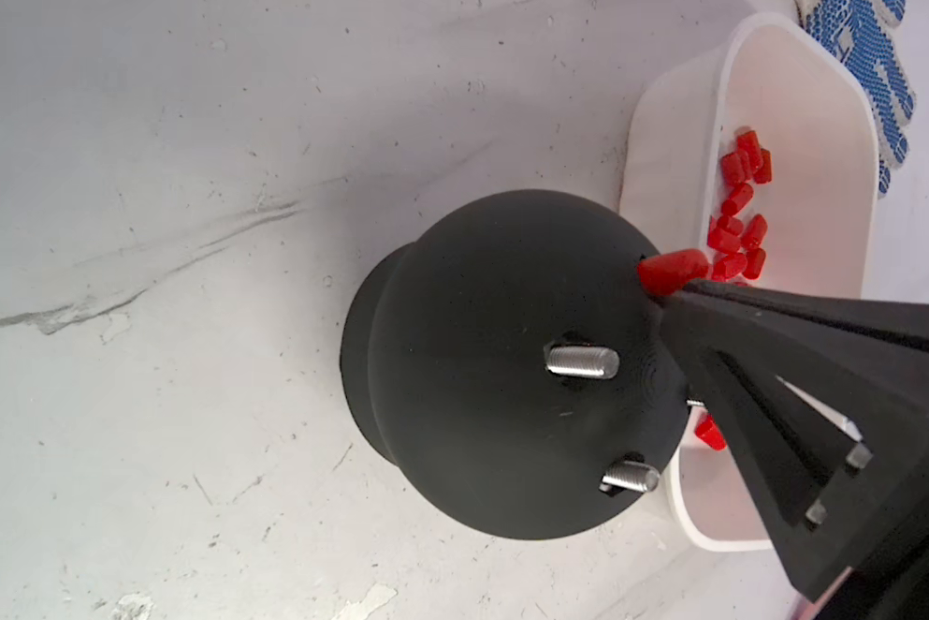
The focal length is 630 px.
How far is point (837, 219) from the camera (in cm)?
38.7
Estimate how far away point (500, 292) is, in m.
0.183
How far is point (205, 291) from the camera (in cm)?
22.5
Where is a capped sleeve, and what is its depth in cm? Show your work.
Position in the image: (672, 270)
Edges: (641, 282), (708, 260)
Size in pixels = √((708 - 641)² + (282 - 260)²) = 71 px
Actual size ≈ 2.0 cm
Distance from the camera = focal length × actual size / size in pixels = 630 × 2.0 / 71 = 17.7 cm
